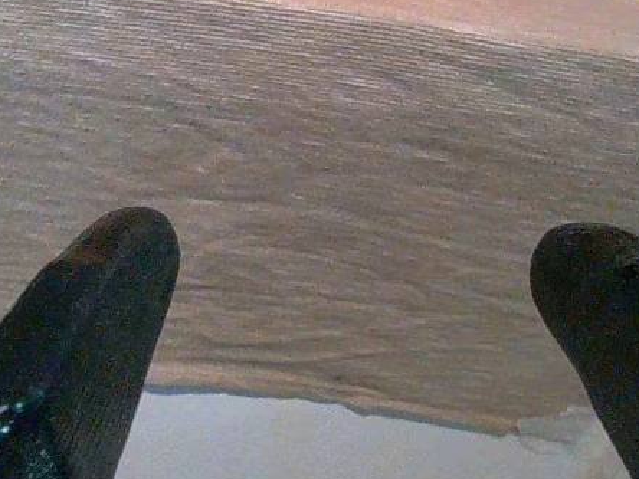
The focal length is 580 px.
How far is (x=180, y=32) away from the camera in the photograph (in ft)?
0.604

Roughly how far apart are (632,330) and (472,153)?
0.133 m

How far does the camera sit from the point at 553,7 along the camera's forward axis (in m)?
0.223

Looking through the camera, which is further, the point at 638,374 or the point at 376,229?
the point at 376,229

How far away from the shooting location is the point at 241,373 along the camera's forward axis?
0.292m

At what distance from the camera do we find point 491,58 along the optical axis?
18.5cm

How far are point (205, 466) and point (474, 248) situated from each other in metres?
0.218

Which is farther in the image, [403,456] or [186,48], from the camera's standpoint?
[403,456]

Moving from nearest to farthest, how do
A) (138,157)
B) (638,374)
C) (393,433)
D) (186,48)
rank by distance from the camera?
(638,374) < (186,48) < (138,157) < (393,433)

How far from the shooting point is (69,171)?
22.0 centimetres

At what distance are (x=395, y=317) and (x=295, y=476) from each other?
14.7cm

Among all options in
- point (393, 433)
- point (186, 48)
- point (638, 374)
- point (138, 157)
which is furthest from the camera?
point (393, 433)

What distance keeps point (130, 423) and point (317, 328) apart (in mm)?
187

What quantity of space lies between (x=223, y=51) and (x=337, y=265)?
98mm

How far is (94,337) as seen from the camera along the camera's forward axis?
0.221 feet

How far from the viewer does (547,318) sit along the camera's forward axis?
103 millimetres

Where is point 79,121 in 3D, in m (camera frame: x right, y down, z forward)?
(-0.086, -0.042, 0.205)

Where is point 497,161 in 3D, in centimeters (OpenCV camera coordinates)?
(6.3, -2.8, 20.6)

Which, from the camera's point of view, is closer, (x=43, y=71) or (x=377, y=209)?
(x=43, y=71)

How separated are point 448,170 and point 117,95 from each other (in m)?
0.120

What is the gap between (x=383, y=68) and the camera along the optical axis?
0.188 m

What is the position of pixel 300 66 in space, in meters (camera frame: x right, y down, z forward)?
(-0.006, -0.057, 0.189)

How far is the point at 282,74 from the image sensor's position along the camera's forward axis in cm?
19.1
